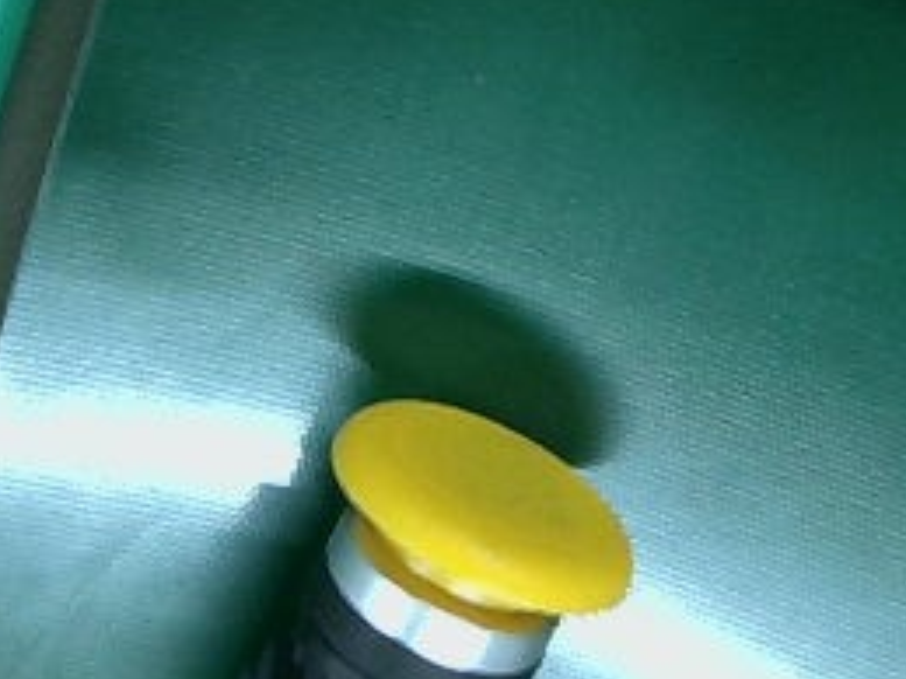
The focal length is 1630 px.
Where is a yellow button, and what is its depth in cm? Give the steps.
Position in the image: (477, 502)
Endpoints: (335, 439), (626, 584)
Size in the image = √((626 − 335)² + (584 − 439)²) = 325 px
Physical size ≈ 3.8 cm
Distance = focal length × physical size / size in the image = 1630 × 3.8 / 325 = 19.1 cm
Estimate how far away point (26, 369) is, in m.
0.203
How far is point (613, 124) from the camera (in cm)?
19.7
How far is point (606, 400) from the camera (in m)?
0.205
